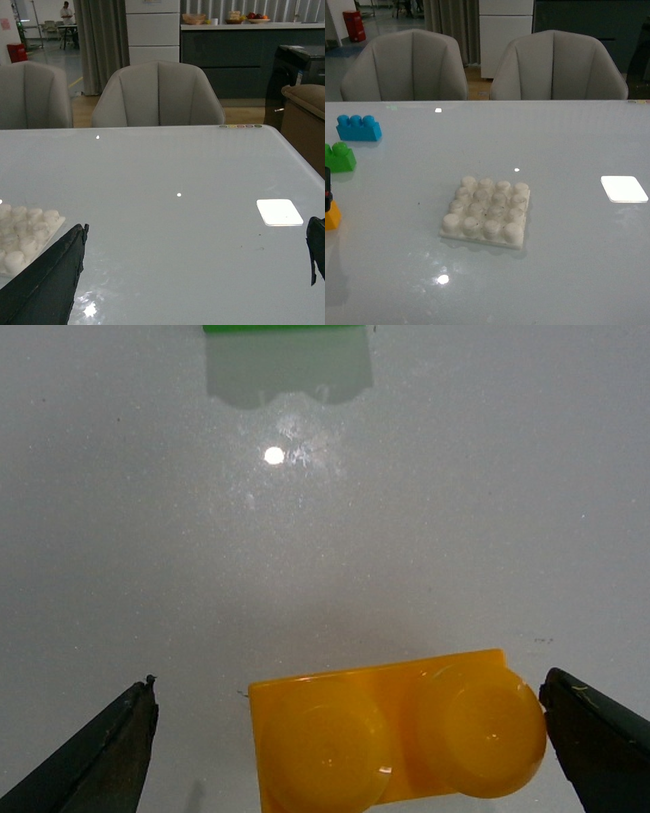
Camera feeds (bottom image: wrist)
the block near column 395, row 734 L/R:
Right
